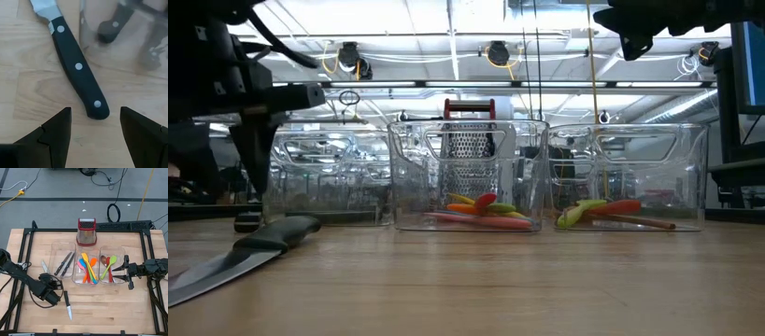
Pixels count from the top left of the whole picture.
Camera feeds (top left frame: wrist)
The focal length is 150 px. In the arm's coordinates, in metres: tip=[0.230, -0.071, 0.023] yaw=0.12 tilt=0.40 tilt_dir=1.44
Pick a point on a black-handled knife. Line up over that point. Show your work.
Black-handled knife: pixel (77, 67)
Where the gripper would land: (89, 108)
Gap right in the picture: about -0.011 m
Gap up in the picture: about 0.037 m
Picture right, in the arm's axes = (cos(yaw), sin(yaw)) = (cos(0.12), sin(0.12)) = (0.993, 0.120)
Picture up, in the arm's axes = (-sin(yaw), cos(yaw)) = (-0.120, 0.993)
Move = gap right * picture right + gap up * picture up = -0.011 * (0.993, 0.120) + 0.037 * (-0.120, 0.993) = (-0.015, 0.035) m
Goal = tip + move = (0.230, -0.071) + (-0.015, 0.035) = (0.215, -0.036) m
Distance to move = sqrt((-0.015)^2 + 0.035^2) = 0.038 m
Lined up to begin with (within 0.02 m)? 0.038 >= 0.02, so no
